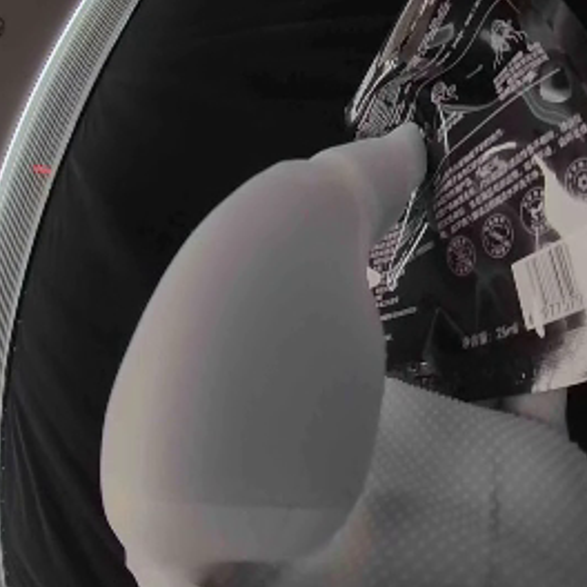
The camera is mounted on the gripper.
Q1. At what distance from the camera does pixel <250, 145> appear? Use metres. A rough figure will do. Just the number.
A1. 0.67

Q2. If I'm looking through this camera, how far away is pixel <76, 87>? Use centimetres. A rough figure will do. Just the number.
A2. 97

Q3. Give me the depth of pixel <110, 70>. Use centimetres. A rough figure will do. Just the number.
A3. 102

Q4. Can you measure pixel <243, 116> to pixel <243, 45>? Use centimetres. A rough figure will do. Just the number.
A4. 21

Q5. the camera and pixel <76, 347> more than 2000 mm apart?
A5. no

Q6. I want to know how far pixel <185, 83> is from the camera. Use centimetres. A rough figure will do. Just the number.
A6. 80

